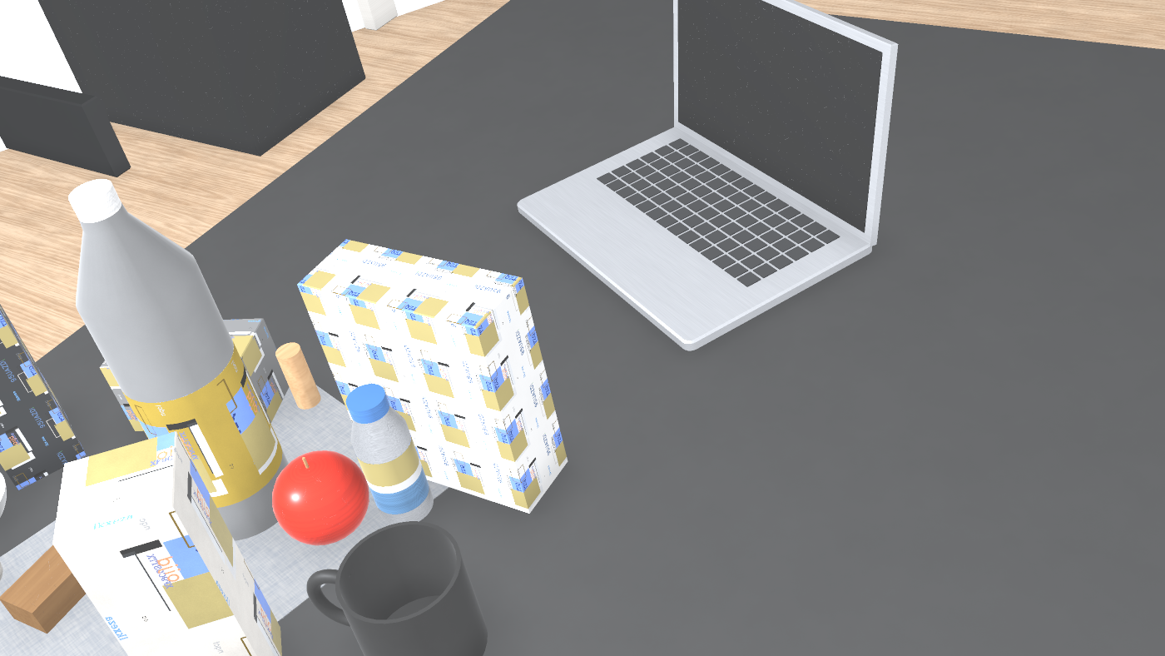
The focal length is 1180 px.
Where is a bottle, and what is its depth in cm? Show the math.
Location: (388, 456)
Edges: (360, 464), (414, 444)
Size in the image = √((414 - 360)² + (464 - 444)²) = 58 px
Actual size ≈ 4.3 cm
Depth = focal length · actual size / size in the image = 1180 · 4.3 / 58 = 87.5 cm
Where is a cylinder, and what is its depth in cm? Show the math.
Location: (298, 375)
Edges: (284, 344), (312, 407)
Size in the image = √((312 - 284)² + (407 - 344)²) = 69 px
Actual size ≈ 6.5 cm
Depth = focal length · actual size / size in the image = 1180 · 6.5 / 69 = 111.2 cm
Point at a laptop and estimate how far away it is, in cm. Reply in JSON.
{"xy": [738, 170], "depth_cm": 124.4}
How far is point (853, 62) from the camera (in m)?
1.043
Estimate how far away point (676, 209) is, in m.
1.206
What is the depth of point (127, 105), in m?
3.052
